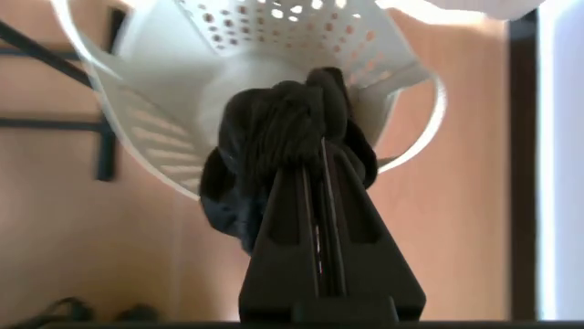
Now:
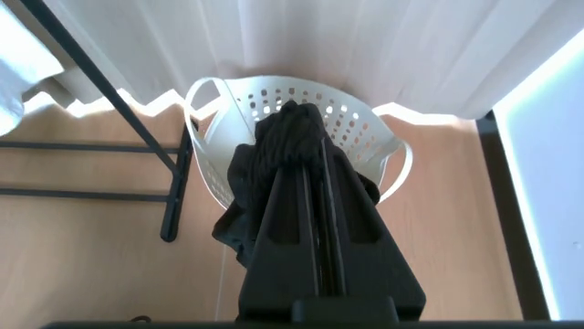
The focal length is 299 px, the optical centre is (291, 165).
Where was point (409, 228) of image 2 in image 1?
[404, 163]
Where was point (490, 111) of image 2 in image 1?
[533, 11]
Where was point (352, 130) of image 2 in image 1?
[349, 39]
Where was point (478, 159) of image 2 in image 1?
[500, 76]
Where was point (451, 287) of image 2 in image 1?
[441, 229]
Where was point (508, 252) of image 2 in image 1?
[511, 191]
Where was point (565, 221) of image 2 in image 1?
out of view
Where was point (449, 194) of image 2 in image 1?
[457, 121]
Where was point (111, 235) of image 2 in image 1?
[31, 175]
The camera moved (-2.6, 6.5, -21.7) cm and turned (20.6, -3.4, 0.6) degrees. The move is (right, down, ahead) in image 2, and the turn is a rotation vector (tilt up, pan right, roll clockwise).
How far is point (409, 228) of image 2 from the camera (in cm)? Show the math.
In image 1: (404, 163)
Lens distortion: small
Without the rotation = (404, 163) rotated by (-20.6, 3.4, -0.6) degrees = (434, 275)
Disparity in y = 275 − 228 = 47 px
Pixels from centre = 275 − 165 = 110 px
Depth = (focal length × move down − pixels from centre × move ahead) ÷ disparity = (299 × 6.5 − 110 × (-21.7)) ÷ 47 = (1943.5 − (-2387)) ÷ 47 = 4330.5 ÷ 47 = 92.1 cm
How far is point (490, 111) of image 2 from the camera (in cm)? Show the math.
In image 1: (533, 11)
Lens distortion: small
Without the rotation = (533, 11) rotated by (-20.6, 3.4, -0.6) degrees = (534, 124)
Disparity in x = 534 − 490 = 44 px
Pixels from centre = 534 − 291 = 243 px
Depth = (focal length × move right − pixels from centre × move ahead) ÷ disparity = (299 × (-2.6) − 243 × (-21.7)) ÷ 44 = (-777.4 − (-5273.1)) ÷ 44 = 4495.7 ÷ 44 = 102.2 cm
